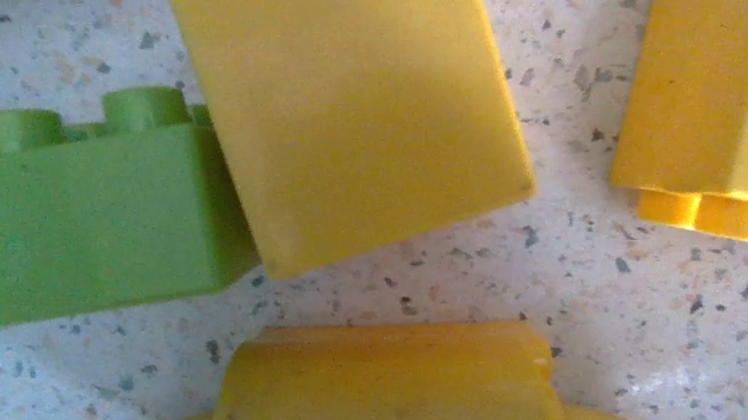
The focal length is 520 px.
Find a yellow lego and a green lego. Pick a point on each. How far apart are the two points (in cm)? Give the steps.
Yellow lego: pixel (345, 57), depth ≈ 5.4 cm
Green lego: pixel (124, 216), depth ≈ 5.6 cm
Gap in the image plane ≈ 3.0 cm
Depth gap = 5.6 - 5.4 = 0.2 cm
Total distance = √(gap in the image plane² + depth gap²) = √(3.0² + 0.2²) = 3.0 cm
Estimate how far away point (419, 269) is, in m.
0.089
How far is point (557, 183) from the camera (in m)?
0.088
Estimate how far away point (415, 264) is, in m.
0.089
